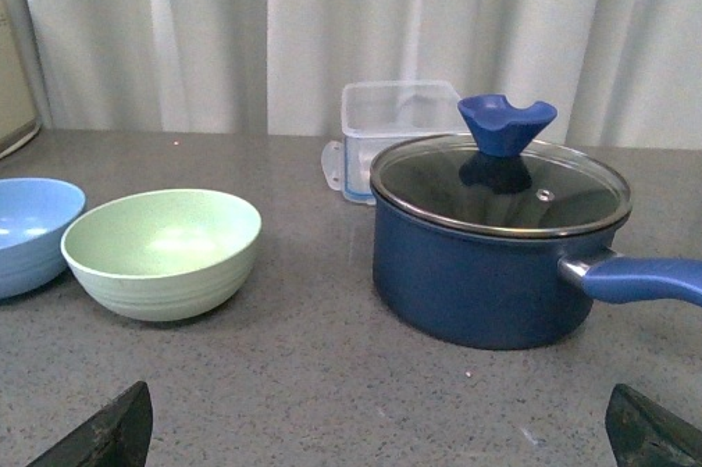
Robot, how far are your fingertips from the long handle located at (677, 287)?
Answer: ~23 cm
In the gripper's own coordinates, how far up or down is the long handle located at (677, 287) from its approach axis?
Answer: down: 7 cm
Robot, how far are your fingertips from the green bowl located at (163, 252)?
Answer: ~36 cm
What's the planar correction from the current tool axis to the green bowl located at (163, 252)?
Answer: left: 13 cm, down: 13 cm
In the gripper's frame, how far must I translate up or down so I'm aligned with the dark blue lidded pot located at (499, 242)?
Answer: down: 7 cm
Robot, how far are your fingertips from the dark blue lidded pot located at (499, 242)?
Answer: ~23 cm
